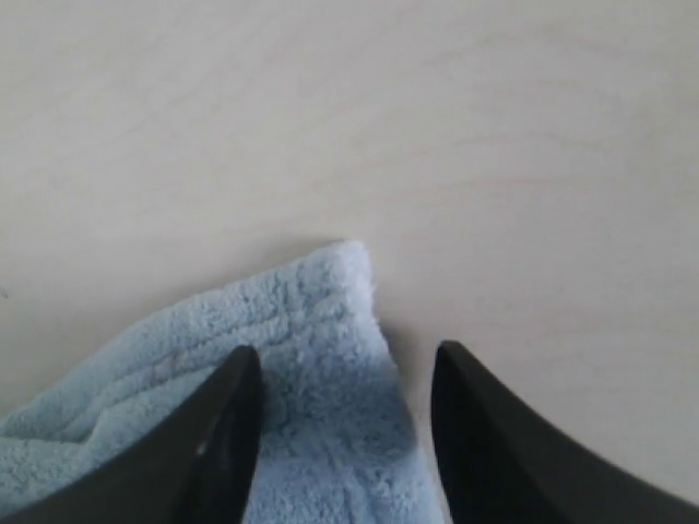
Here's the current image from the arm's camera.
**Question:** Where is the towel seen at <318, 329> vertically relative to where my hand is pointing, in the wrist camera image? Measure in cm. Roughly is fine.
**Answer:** up 1 centimetre

